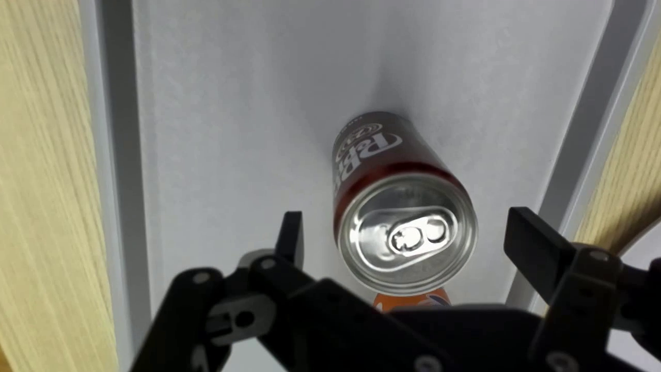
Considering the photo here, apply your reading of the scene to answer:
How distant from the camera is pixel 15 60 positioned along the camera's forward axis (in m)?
0.22

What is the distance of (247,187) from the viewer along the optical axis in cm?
25.1

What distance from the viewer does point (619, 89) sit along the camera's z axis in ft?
0.70

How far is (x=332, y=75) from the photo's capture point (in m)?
0.23

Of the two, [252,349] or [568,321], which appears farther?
[252,349]

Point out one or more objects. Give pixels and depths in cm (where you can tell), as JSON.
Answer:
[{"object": "dark red Dr Pepper can", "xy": [374, 150], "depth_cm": 16.5}, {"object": "Fanta can", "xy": [410, 300]}]

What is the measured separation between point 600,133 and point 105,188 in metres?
0.30

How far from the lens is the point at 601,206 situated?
0.26 metres

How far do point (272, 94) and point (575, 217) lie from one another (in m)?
0.21

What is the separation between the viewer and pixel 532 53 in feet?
0.72

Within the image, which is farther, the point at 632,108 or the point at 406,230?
the point at 632,108

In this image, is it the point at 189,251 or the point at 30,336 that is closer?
the point at 189,251

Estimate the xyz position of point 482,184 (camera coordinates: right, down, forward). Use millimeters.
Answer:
(99, 2, 251)

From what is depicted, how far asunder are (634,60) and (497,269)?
6.08 inches

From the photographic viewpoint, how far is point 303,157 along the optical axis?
24.3cm

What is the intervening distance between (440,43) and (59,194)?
0.871 feet

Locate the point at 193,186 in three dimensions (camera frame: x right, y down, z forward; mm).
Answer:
(-93, 3, 250)

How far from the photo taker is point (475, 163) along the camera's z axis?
0.805ft
